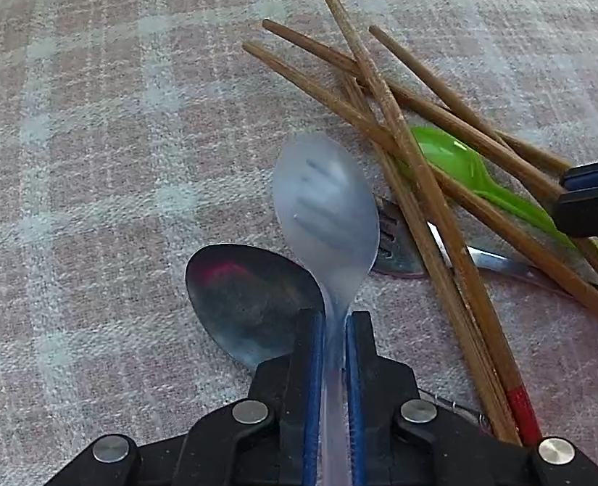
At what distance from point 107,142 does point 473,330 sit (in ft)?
0.452

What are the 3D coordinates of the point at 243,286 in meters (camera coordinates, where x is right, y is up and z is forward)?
(-0.015, -0.012, 0.122)

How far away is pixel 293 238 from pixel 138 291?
0.167 ft

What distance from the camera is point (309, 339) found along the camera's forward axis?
0.348 feet

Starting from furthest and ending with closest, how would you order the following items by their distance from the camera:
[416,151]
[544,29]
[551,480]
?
1. [544,29]
2. [416,151]
3. [551,480]

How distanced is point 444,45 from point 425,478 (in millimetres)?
173

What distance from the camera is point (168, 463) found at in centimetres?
7.3

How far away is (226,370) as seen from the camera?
5.04 inches

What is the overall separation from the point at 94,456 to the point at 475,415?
4.53 inches

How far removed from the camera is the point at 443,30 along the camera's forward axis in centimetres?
17.9

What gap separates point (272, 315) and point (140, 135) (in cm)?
7.7

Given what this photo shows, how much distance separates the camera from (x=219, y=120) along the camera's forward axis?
0.493ft

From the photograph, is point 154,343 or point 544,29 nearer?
point 154,343

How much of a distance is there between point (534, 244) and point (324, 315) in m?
0.080

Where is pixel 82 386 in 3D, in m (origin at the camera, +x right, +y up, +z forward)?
(-0.066, -0.044, 0.120)

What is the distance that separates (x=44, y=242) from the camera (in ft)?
0.423

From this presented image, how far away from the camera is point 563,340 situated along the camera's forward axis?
14.5 cm

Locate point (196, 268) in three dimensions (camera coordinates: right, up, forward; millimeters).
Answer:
(-28, -7, 120)

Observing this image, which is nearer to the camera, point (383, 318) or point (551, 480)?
point (551, 480)

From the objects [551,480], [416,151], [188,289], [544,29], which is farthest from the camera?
[544,29]

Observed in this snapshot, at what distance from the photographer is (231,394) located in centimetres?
12.6

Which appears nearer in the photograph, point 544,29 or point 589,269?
point 589,269

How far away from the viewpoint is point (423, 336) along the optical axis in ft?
0.457
